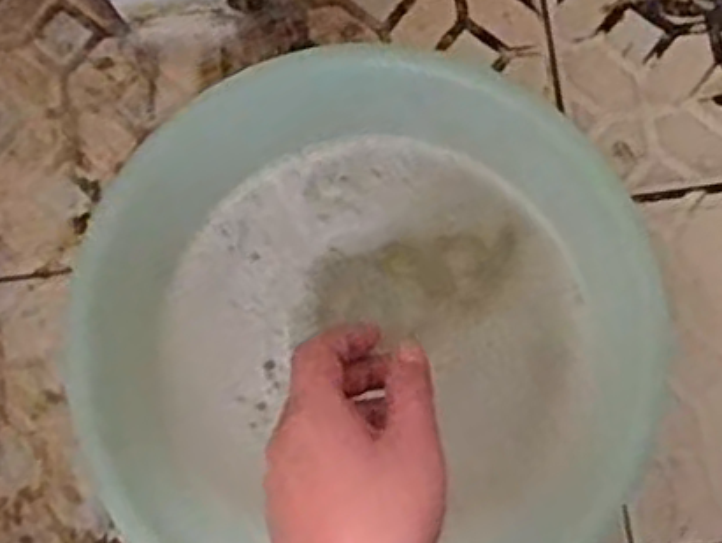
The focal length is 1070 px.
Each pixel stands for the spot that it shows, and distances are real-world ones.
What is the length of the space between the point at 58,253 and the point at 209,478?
0.753ft

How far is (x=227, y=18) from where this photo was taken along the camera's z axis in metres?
0.85

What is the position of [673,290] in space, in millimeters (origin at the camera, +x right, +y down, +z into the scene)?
(231, 14, 781)

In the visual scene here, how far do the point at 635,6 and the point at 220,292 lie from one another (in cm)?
38.8

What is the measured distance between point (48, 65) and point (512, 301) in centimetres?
41.8

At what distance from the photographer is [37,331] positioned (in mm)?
822

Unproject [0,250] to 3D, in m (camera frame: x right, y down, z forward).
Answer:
(-0.276, -0.017, 0.841)

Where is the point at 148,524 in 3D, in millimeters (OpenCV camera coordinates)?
(-128, 152, 663)

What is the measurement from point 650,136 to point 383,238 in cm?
22.1

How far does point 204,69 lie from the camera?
0.85 m

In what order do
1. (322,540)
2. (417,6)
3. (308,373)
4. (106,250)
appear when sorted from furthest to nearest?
(417,6)
(106,250)
(308,373)
(322,540)

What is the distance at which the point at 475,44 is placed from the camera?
835mm

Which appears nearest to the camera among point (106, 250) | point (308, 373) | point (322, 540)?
point (322, 540)

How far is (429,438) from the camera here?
0.47 m

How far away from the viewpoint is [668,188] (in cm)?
79.1

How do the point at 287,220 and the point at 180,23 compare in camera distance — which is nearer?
the point at 287,220

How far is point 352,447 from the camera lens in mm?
457

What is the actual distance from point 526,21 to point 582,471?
1.135ft

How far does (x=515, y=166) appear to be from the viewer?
0.74 meters

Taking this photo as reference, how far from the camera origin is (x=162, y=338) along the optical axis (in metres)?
0.73

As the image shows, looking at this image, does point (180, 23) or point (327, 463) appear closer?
point (327, 463)

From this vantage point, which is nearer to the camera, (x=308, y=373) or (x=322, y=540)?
(x=322, y=540)

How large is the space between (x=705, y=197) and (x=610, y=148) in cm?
8.0
